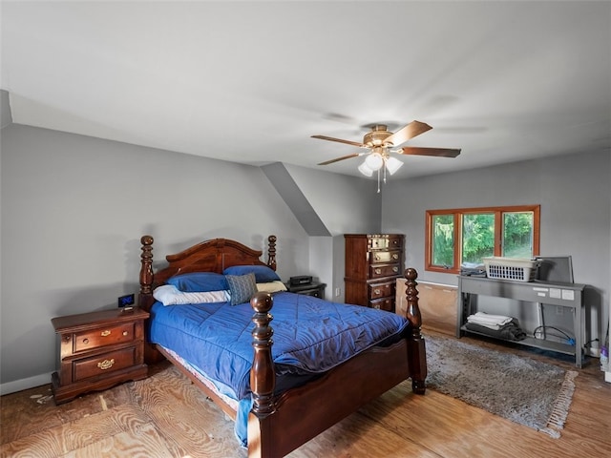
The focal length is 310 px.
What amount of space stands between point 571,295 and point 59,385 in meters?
4.95

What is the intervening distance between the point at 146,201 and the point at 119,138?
2.26ft

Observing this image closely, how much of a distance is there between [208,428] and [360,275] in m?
3.02

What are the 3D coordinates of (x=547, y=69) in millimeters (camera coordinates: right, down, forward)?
(1349, -891, 1739)

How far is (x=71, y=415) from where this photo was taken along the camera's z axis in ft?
7.87

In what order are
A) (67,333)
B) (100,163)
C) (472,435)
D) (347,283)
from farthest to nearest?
1. (347,283)
2. (100,163)
3. (67,333)
4. (472,435)

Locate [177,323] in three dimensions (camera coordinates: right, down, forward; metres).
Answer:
(-1.11, 0.82, 2.70)

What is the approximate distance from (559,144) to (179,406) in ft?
14.4

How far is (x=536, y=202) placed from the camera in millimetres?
3949

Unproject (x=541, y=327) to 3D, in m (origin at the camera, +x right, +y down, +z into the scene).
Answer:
(2.92, 1.22, 3.86)

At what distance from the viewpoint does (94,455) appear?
198cm

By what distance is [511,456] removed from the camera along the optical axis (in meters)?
1.96

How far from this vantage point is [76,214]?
3008mm

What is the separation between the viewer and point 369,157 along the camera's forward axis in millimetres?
2561

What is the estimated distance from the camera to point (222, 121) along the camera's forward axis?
8.63 feet

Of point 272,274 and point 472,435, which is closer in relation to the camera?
point 472,435

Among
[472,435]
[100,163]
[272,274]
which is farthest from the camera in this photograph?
[272,274]

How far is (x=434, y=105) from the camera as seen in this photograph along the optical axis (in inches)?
88.0

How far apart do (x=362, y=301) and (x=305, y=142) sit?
8.58ft

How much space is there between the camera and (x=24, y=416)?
2.37 metres

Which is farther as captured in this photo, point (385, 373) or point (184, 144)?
point (184, 144)

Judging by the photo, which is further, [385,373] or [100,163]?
[100,163]

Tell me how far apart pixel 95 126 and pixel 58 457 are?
8.21ft
